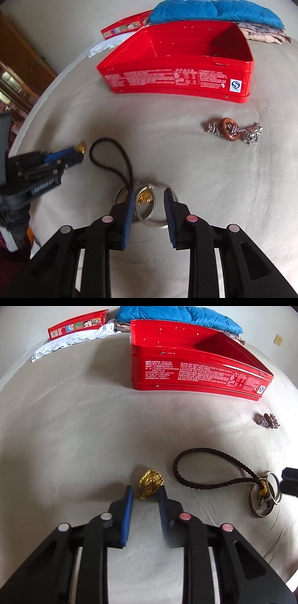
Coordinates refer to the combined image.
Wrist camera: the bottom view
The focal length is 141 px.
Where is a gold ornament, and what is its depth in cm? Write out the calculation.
Pixel: (151, 483)
Edges: (139, 494), (158, 472)
Apparent size = sqrt((158 - 139)^2 + (494 - 472)^2) = 29 px
Actual size ≈ 2.6 cm
Distance = focal length * actual size / apparent size = 141 * 2.6 / 29 = 12.6 cm
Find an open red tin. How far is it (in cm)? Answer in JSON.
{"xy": [190, 359], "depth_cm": 13.6}
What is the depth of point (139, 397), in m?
0.174
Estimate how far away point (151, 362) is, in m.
0.142
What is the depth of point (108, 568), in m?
0.093
